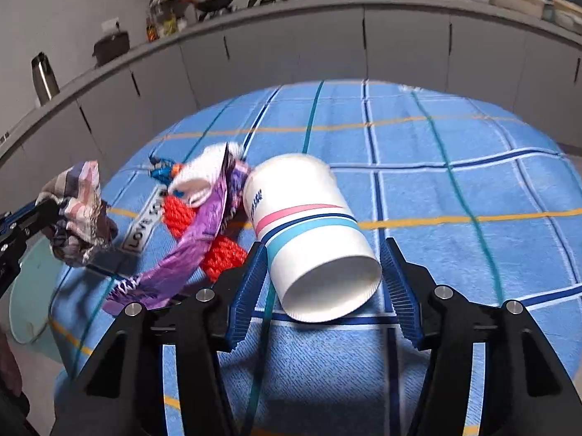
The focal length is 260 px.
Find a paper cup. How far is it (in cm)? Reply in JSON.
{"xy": [325, 270], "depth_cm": 10.6}
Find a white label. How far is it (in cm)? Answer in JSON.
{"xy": [150, 216], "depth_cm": 22.9}
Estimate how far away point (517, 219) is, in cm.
16.8
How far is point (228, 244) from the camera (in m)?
0.165
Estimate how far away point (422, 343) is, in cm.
6.1
